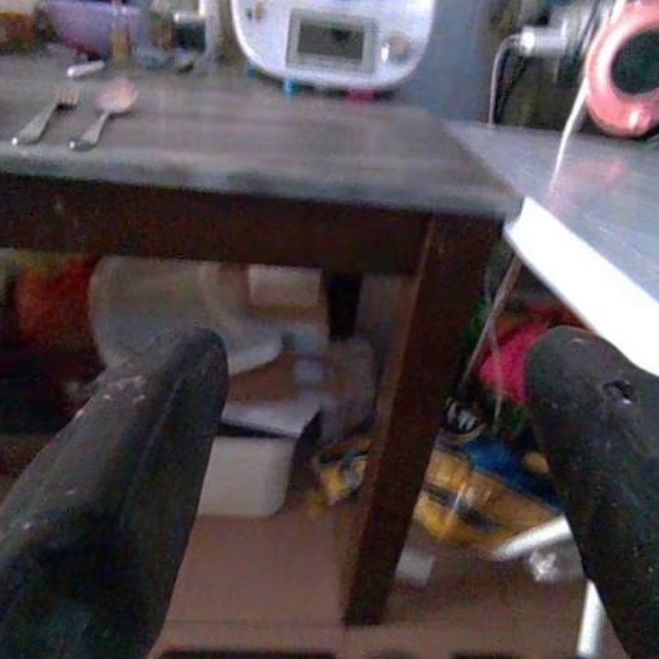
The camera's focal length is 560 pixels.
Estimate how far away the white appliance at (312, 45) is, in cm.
76.3
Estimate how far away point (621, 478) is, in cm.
7.0
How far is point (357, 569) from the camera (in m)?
0.788
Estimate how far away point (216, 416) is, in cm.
9.8
